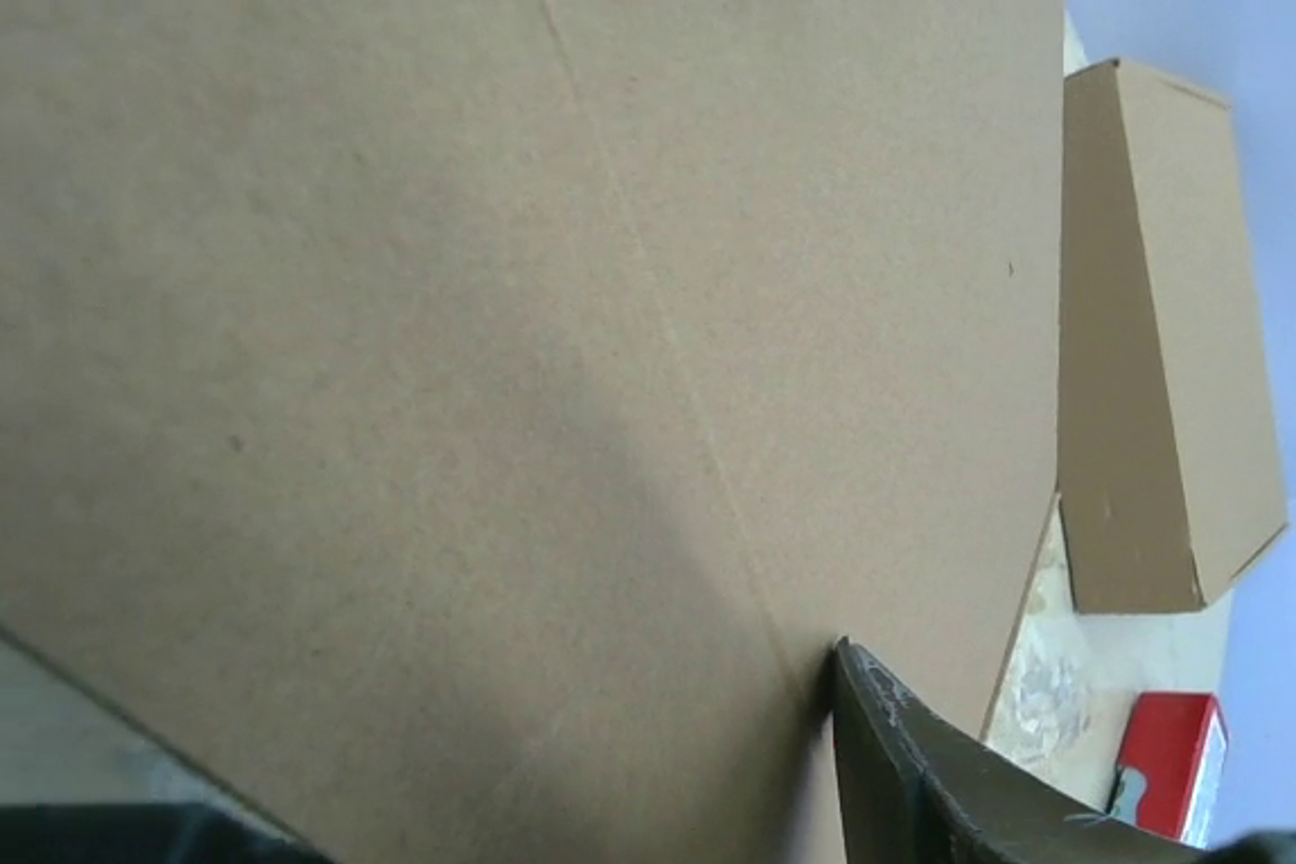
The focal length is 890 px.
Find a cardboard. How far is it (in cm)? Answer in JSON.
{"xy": [1170, 479], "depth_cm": 42.0}
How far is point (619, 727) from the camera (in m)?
0.092
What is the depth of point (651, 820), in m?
0.098
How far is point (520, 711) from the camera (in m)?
0.079
